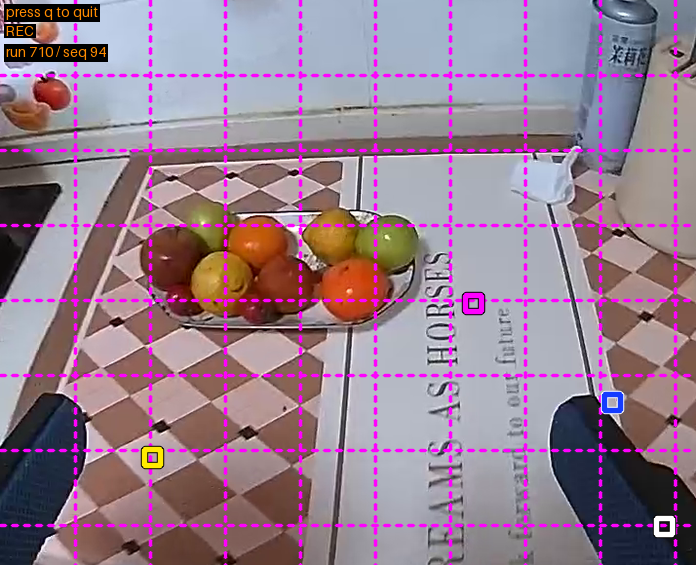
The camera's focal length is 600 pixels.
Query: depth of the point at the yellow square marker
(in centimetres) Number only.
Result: 50.5
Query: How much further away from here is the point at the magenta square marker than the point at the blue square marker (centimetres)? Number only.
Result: 9.2
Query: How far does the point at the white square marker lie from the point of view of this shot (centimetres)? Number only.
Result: 7.7
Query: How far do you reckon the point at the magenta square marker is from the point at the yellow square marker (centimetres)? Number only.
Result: 34.0
